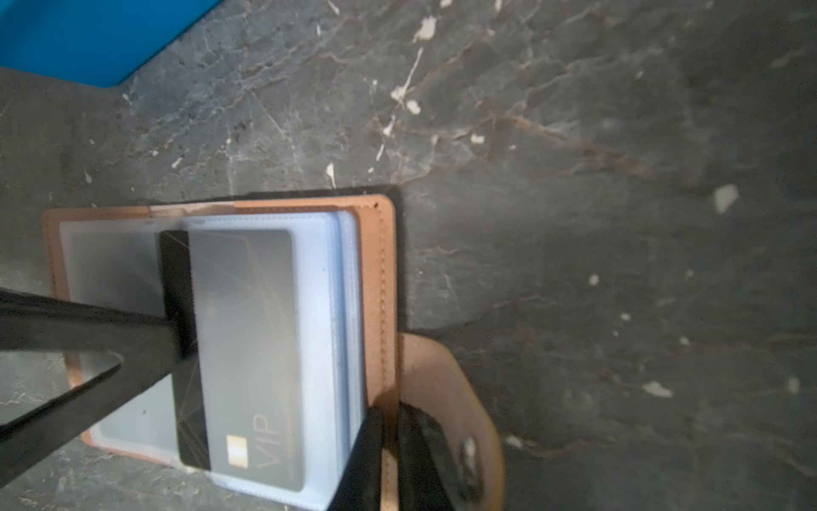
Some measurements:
1. Which direction, right or left, would the black VIP credit card at pixel [176, 288] need to go to end up on the other side of the snap strap at pixel [446, 380] as seen by the camera?
(1) right
(2) left
1
2. An arrow drawn on the photo from the snap strap at pixel [446, 380] to the black VIP credit card at pixel [176, 288] points which way horizontally, left or right?
(1) right
(2) left
2
3. Would a line sliding down from the top of the photo reach the black VIP credit card at pixel [176, 288] before the snap strap at pixel [446, 380]?
(1) no
(2) yes
2
4. Which is nearer to bumping into the top border of the picture: the snap strap at pixel [446, 380] or the black VIP credit card at pixel [176, 288]?
(1) the black VIP credit card
(2) the snap strap
1
